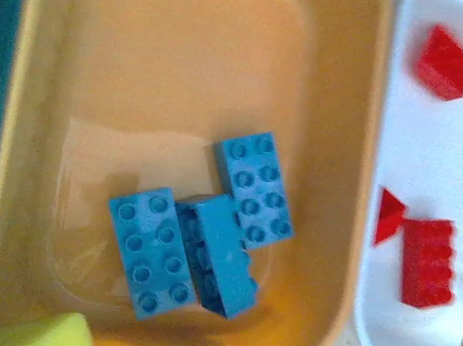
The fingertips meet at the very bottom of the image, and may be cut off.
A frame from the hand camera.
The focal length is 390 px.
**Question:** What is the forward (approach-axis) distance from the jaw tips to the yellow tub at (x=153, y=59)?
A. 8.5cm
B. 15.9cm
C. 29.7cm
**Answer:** B

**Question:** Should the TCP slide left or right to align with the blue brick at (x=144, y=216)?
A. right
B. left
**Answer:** B

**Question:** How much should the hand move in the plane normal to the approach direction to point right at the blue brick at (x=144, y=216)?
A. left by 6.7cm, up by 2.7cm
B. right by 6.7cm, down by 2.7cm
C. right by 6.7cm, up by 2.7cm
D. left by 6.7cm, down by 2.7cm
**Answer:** D

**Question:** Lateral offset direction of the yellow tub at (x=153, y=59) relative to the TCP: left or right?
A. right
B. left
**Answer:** B

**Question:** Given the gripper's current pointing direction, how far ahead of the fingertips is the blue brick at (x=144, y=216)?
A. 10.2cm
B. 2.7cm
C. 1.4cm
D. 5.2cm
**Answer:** A

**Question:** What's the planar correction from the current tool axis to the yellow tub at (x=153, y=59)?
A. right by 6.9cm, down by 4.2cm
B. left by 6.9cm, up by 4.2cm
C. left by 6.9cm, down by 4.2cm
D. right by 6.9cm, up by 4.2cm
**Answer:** B

